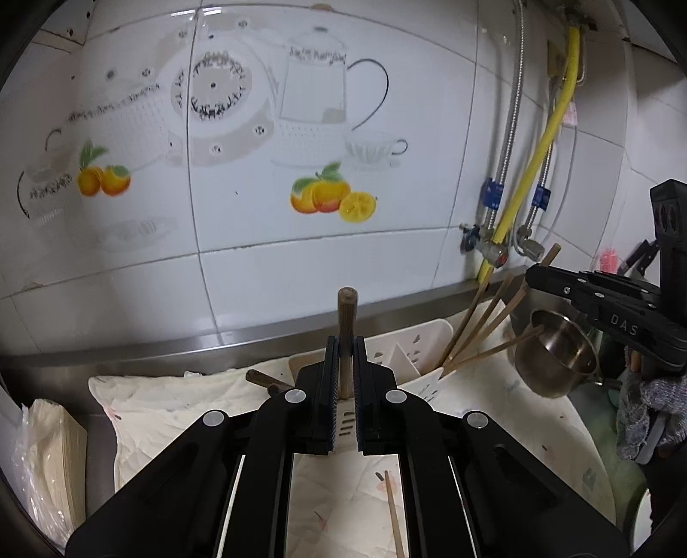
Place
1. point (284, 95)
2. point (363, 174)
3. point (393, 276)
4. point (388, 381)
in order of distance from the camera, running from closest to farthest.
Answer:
1. point (388, 381)
2. point (284, 95)
3. point (363, 174)
4. point (393, 276)

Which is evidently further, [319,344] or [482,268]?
[482,268]

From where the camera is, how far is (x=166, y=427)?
0.250 metres

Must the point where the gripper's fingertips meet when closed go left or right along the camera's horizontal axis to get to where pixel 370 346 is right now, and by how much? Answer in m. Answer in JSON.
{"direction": "right", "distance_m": 0.027}

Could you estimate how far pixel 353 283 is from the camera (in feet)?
1.142

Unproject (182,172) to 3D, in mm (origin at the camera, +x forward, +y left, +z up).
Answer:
(193, 148, 95)

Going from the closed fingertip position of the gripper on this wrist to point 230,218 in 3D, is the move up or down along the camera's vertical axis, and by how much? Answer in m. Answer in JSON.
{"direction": "up", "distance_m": 0.092}

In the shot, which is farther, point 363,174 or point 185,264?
point 363,174

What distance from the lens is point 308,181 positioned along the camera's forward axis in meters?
0.251

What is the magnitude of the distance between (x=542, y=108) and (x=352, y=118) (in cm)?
40.1

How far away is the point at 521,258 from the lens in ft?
1.726

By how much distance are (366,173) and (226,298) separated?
0.209 meters

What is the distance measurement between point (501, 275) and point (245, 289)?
486 mm

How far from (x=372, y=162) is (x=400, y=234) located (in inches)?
4.22

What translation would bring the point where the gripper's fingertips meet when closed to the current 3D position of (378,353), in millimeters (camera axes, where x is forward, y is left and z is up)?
(165, -37, -52)

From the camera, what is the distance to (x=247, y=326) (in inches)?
12.29

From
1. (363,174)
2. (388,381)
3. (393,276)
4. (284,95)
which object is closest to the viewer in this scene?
(388,381)

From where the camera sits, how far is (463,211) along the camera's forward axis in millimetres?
362

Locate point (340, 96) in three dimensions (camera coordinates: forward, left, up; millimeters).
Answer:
(214, 5, 176)

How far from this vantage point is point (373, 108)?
0.764 feet

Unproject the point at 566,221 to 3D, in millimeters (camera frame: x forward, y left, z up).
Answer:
(419, -484, 123)

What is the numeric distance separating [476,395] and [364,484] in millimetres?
234

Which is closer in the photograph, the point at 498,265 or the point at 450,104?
the point at 450,104

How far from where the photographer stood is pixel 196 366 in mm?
271

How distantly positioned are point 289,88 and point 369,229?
185mm

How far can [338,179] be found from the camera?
264mm

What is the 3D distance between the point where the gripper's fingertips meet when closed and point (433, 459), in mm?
84
